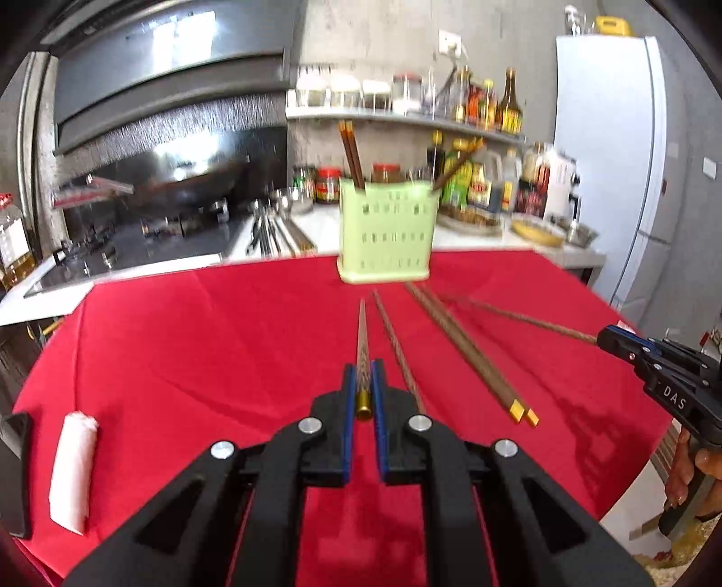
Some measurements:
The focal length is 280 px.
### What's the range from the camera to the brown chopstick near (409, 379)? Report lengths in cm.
25.1

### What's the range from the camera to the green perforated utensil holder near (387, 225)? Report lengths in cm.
37.2

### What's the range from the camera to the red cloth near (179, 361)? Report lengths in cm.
25.1

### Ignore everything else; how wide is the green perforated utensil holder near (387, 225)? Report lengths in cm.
13.6

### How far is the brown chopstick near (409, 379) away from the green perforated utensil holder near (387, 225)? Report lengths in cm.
21.7

